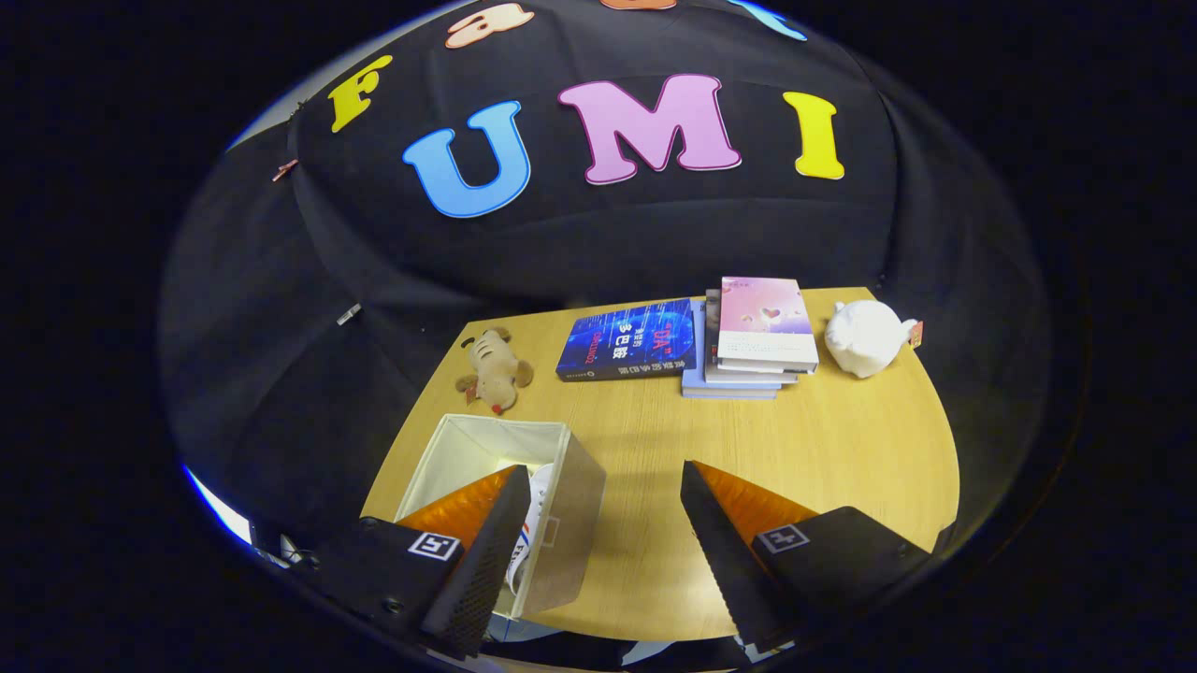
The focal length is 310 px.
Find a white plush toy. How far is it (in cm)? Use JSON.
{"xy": [866, 336], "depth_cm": 37.6}
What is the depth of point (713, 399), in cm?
49.8
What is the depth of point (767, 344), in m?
0.443
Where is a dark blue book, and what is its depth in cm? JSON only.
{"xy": [625, 341], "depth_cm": 58.7}
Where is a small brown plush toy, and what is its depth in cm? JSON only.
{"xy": [494, 366], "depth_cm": 62.0}
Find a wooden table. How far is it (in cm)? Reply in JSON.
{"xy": [842, 449], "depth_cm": 34.5}
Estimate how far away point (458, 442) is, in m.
0.400
